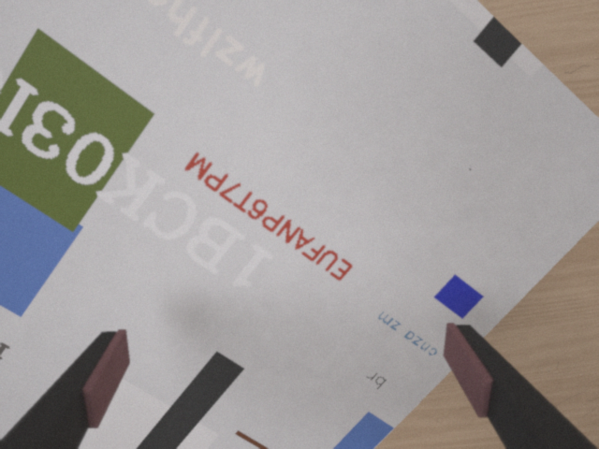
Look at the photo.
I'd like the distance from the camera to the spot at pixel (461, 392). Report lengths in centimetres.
Somewhere near 19.7 cm.

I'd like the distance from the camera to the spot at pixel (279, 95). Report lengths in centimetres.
Somewhere near 12.7 cm.

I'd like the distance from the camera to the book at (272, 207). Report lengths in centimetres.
Somewhere near 13.6 cm.

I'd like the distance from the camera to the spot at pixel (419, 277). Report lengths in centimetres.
Somewhere near 14.5 cm.

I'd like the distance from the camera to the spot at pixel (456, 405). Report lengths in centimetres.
Somewhere near 19.8 cm.

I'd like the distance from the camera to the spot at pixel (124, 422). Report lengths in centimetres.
Somewhere near 15.5 cm.

